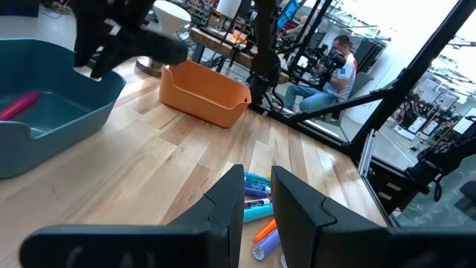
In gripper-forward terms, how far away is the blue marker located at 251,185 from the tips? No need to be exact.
For the fingertips to be even with the blue marker located at 251,185, the arm must advance 249 mm.

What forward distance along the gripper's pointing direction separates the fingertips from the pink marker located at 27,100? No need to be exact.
Depth-wise, along the approach, the pink marker located at 27,100 lies in front of the fingers by 232 mm.

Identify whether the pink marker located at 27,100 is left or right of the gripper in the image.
Aligning the TCP with the pink marker located at 27,100 requires a shift to the left.

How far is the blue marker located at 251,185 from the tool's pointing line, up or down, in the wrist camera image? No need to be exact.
In the gripper's frame, the blue marker located at 251,185 sits relative to its pointing line, up or down, at 156 mm down.

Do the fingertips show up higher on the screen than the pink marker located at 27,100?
No.

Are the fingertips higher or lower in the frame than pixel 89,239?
The fingertips are higher in the frame.

